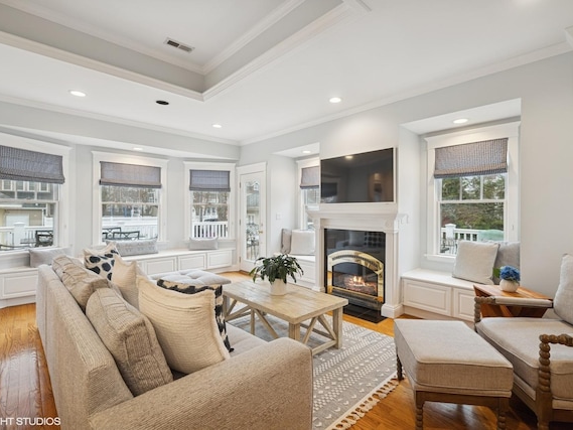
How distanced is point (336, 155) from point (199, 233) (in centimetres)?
333

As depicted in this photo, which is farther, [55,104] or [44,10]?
[55,104]

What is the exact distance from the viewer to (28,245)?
4.27 meters

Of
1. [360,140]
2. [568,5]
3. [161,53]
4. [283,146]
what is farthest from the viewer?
[283,146]

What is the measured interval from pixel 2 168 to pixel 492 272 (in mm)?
5956

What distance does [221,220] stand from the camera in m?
6.08

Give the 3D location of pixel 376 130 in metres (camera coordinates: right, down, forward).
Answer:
(1.12, -1.05, 3.58)

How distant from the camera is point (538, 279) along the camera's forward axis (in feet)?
8.12

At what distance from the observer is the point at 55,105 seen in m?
3.93

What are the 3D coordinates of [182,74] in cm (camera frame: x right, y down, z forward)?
(-117, -160, 337)

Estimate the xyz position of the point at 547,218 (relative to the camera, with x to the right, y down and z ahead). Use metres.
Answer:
(2.26, 0.03, 2.42)

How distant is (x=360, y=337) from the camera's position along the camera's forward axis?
291 cm

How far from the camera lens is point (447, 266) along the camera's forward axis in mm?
3520

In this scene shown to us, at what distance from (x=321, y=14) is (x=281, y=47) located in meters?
0.42

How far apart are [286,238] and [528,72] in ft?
13.0

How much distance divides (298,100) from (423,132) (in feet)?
5.39

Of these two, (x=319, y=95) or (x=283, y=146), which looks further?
(x=283, y=146)

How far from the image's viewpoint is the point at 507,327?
193cm

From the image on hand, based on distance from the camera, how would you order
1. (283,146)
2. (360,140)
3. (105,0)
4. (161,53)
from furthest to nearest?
(283,146)
(360,140)
(161,53)
(105,0)

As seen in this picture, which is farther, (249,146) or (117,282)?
(249,146)

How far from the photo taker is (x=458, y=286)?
3.00 meters

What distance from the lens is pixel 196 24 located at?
260cm

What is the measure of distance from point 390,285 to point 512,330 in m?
1.60
